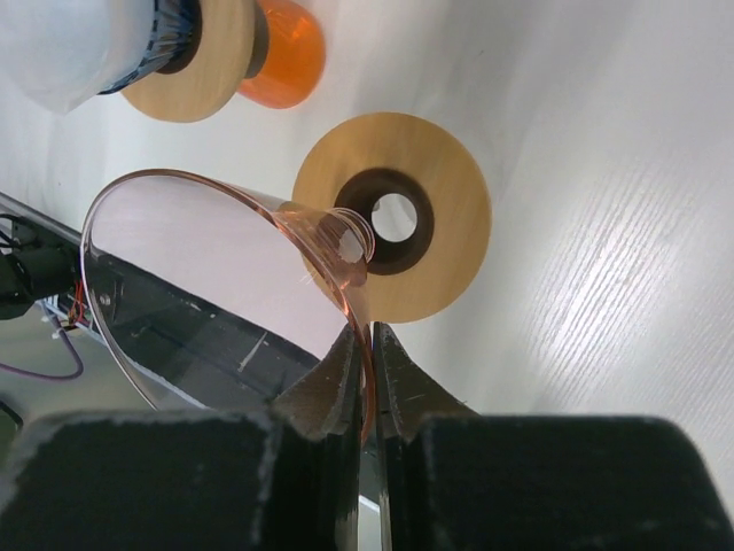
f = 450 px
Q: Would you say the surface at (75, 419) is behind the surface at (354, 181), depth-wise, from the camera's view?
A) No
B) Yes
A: A)
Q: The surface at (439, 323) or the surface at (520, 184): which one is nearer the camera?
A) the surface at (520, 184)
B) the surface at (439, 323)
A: A)
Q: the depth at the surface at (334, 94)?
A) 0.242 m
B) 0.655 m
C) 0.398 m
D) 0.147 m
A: C)
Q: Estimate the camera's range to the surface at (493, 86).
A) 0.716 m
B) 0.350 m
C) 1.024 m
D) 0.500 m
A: B)
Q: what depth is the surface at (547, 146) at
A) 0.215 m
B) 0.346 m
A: B)
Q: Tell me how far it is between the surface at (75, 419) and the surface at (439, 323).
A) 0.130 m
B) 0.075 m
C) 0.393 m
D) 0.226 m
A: C)
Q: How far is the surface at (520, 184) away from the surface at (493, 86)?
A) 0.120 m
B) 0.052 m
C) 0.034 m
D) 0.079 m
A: D)
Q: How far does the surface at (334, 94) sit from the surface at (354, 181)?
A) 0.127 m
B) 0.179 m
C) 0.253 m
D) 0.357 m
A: B)
